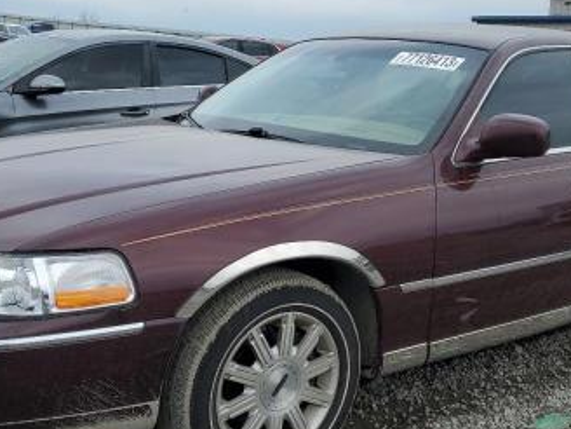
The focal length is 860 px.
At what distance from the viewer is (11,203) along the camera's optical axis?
2.80 m

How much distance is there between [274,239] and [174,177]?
0.44 meters

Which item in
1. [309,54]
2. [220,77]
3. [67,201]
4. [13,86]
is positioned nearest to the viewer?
[67,201]

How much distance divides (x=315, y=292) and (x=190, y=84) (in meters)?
4.88

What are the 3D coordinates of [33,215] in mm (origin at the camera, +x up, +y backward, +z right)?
(-4, -2700, -782)

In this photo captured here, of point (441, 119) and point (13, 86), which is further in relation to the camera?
point (13, 86)

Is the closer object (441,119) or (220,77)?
(441,119)

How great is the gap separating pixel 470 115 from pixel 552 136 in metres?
0.56

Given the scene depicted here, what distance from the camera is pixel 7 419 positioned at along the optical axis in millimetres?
2531

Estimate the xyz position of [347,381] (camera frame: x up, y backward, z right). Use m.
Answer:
(-0.62, -3.16, 0.23)

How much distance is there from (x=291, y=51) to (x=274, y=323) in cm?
204

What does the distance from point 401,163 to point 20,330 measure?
1548 mm

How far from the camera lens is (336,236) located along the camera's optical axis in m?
3.02

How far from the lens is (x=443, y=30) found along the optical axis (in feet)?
13.9

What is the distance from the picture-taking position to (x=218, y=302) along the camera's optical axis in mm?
2809

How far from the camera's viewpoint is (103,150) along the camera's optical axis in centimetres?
350

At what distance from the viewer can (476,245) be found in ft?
11.2

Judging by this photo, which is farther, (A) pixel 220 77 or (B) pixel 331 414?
(A) pixel 220 77

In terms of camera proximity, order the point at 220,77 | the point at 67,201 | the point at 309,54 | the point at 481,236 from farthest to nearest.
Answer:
the point at 220,77, the point at 309,54, the point at 481,236, the point at 67,201

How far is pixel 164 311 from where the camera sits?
8.75 ft

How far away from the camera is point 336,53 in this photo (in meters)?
4.23

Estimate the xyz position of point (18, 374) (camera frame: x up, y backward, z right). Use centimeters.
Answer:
(-46, -248, -77)

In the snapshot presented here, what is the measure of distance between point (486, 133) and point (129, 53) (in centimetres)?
456
